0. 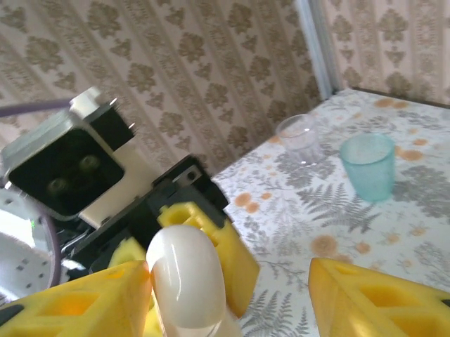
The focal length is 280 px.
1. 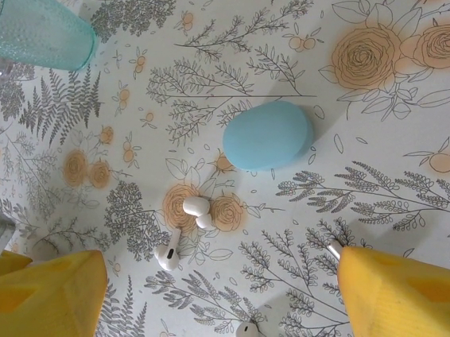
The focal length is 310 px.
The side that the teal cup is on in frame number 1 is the left.
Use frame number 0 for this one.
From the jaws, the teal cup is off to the right as seen in the photo.
